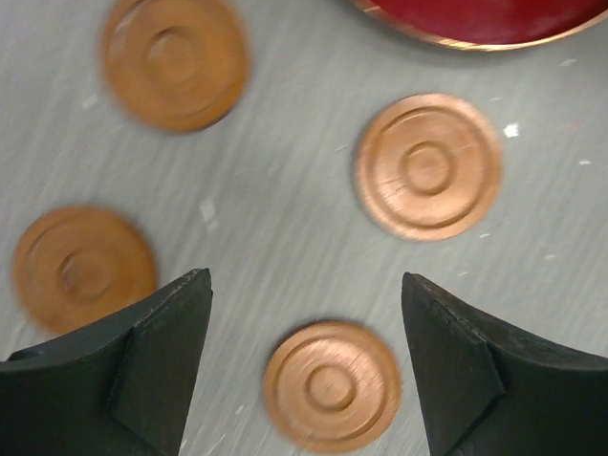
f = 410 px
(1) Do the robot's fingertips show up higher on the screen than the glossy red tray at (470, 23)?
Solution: No.
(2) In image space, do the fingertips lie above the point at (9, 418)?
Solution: Yes.
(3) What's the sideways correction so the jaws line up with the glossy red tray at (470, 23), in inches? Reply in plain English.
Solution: About 4.8 inches to the right.
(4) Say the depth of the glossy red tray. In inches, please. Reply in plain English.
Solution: 12.0 inches from the camera.
